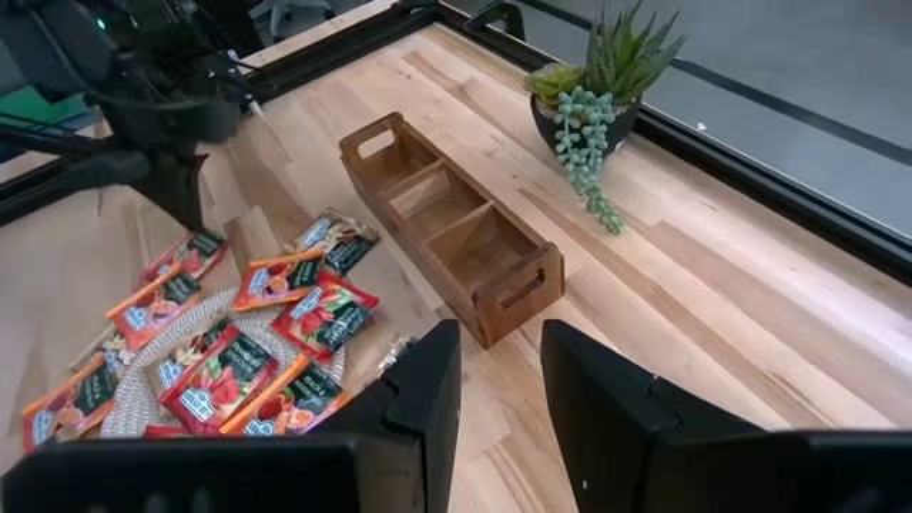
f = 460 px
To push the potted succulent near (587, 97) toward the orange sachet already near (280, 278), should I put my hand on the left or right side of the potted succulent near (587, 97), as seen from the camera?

Right

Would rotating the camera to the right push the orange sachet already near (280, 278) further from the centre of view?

Yes

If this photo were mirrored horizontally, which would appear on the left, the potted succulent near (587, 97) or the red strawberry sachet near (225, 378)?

The potted succulent

